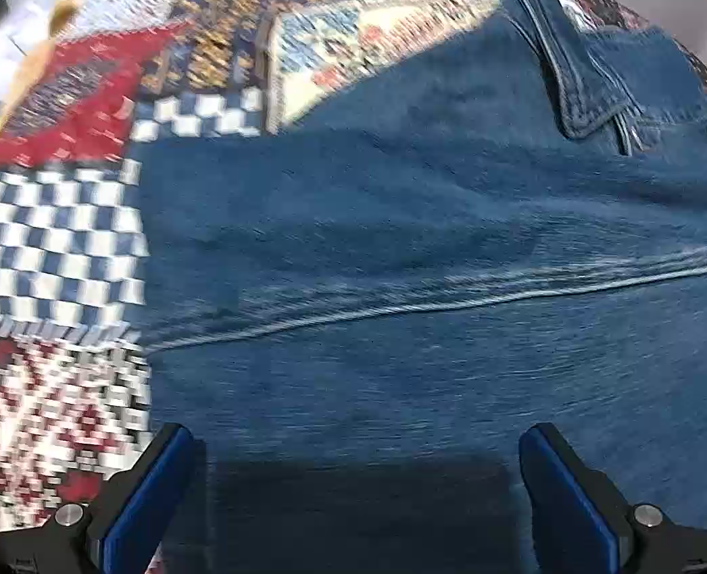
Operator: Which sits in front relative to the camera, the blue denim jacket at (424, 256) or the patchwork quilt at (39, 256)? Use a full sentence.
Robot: Between the blue denim jacket at (424, 256) and the patchwork quilt at (39, 256), the one that comes first in depth is the blue denim jacket.
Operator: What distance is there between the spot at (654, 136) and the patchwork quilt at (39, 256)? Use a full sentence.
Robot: The distance from the spot at (654, 136) to the patchwork quilt at (39, 256) is 355 millimeters.
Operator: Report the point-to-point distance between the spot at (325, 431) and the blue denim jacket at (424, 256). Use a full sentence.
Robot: A string stretched from the spot at (325, 431) to the blue denim jacket at (424, 256) would measure 69 millimeters.
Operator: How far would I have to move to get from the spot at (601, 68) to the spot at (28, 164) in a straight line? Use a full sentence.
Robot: The vector from the spot at (601, 68) to the spot at (28, 164) has a length of 353 millimeters.
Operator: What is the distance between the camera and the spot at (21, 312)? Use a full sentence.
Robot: The distance between the lens and the spot at (21, 312) is 173 millimeters.
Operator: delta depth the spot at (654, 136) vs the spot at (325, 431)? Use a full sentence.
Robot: How much farther the spot at (654, 136) is than the spot at (325, 431) from the camera: 59 millimeters.
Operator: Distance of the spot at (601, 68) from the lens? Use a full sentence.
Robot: Measured from the camera, the spot at (601, 68) is 188 millimeters away.
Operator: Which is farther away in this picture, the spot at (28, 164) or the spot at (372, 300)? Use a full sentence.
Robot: Looking at the spot at (28, 164) and the spot at (372, 300), the one further back is the spot at (28, 164).
